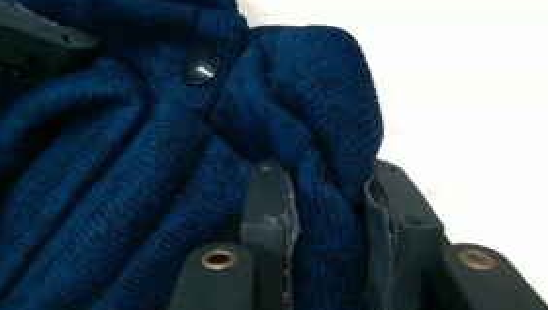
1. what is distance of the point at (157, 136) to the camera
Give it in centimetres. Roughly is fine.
I'd estimate 10 centimetres.
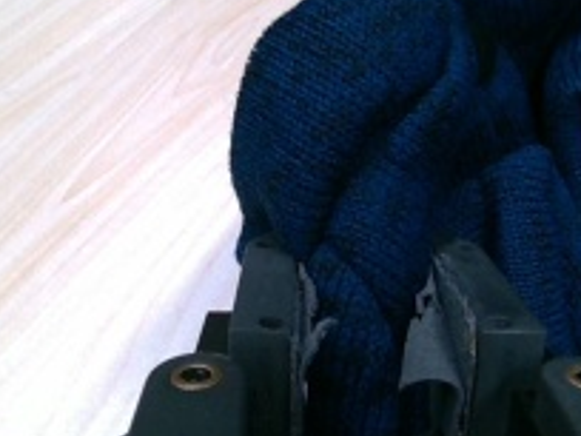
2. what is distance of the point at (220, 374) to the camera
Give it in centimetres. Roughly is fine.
I'd estimate 7 centimetres.
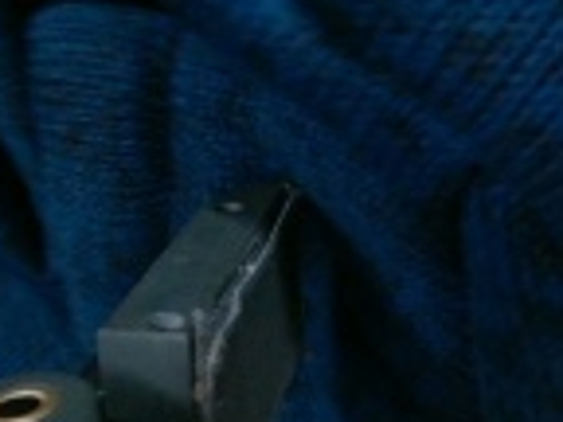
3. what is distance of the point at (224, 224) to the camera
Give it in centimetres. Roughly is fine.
I'd estimate 9 centimetres.
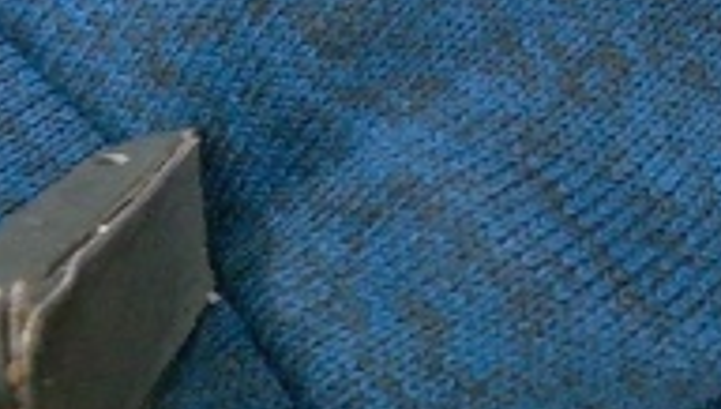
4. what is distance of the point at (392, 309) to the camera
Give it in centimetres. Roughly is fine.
I'd estimate 9 centimetres.
